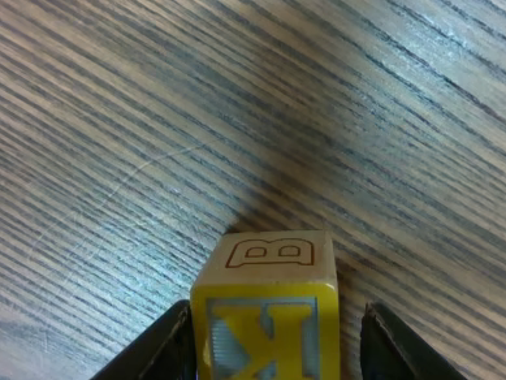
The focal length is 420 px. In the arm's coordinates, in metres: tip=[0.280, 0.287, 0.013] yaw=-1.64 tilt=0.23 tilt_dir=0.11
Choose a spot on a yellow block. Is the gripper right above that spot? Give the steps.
Yellow block: pixel (264, 290)
Going straight down, the gripper lands at: (276, 325)
Gap right in the image ≈ -0.003 m
Gap up in the image ≈ 0.013 m
Image right, in the arm's axes = (cos(yaw), sin(yaw)) = (cos(-1.64), sin(-1.64)) = (-0.069, -0.998)
Image up, in the arm's axes = (-sin(yaw), cos(yaw)) = (0.998, -0.069)
Move = gap right × image right + gap up × image up = -0.003 × (-0.069, -0.998) + 0.013 × (0.998, -0.069) = (0.013, 0.002) m
New position = tip + move = (0.280, 0.287) + (0.013, 0.002) = (0.293, 0.289) m
Distance to move = √(0.013² + 0.002²) = 0.013 m
Lined up (within 0.02 m)? 0.013 < 0.02, so yes
